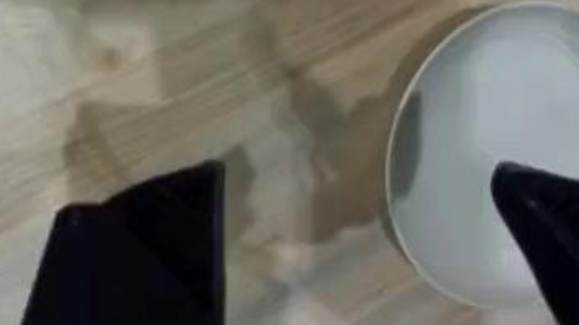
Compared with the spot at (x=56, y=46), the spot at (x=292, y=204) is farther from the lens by 2 inches.
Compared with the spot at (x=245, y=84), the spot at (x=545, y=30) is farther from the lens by 2 inches.
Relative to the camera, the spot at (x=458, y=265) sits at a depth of 14 inches.
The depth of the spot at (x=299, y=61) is 13 inches.
